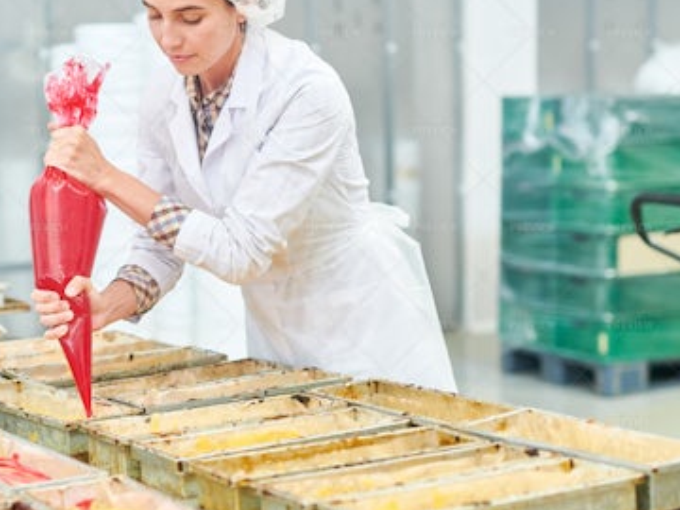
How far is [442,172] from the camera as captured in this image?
8216mm

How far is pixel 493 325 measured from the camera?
8.37 meters

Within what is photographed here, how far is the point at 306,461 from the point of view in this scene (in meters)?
2.02

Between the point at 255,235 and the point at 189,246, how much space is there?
120 millimetres

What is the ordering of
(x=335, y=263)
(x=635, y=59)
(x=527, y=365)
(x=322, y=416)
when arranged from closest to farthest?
(x=322, y=416) → (x=335, y=263) → (x=527, y=365) → (x=635, y=59)

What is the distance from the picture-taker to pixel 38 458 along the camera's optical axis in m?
1.99

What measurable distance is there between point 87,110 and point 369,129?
227 inches

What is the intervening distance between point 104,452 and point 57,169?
44 cm

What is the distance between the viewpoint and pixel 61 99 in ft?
7.21

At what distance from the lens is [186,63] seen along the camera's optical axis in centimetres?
249

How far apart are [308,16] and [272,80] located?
5.21 metres

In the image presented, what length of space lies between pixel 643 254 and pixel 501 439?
4620 millimetres

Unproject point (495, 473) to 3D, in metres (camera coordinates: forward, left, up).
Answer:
(1.91, -0.20, -0.28)

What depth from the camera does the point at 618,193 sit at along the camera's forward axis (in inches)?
253

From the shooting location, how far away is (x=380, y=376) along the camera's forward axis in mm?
2703

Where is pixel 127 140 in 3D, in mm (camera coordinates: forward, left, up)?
(5519, 799, 431)

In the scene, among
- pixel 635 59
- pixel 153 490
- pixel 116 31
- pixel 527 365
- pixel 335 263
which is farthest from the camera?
pixel 635 59

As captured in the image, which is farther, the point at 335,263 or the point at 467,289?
the point at 467,289

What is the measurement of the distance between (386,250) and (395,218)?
0.53ft

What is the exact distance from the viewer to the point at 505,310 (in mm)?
7136

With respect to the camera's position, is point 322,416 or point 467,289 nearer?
point 322,416

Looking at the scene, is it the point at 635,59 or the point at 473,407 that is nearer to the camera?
the point at 473,407

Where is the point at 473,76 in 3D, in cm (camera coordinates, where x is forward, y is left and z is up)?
(818, -73, 98)
